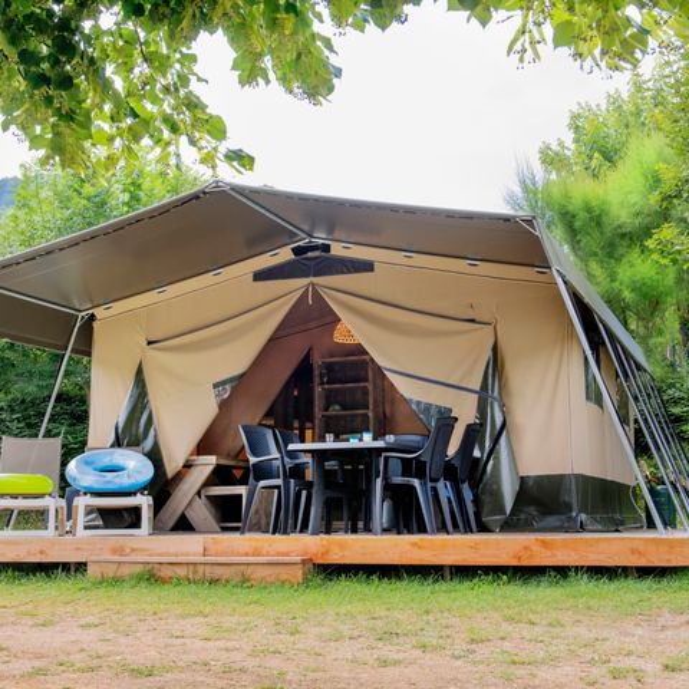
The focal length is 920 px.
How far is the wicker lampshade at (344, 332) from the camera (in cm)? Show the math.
Opposite edges: (333, 340), (358, 340)
Real size ≈ 22.6 cm
Size in pixels = 358 − 333 = 25 px
Distance from the camera = focal length × real size / size in pixels = 920 × 22.6 / 25 = 831.7 cm
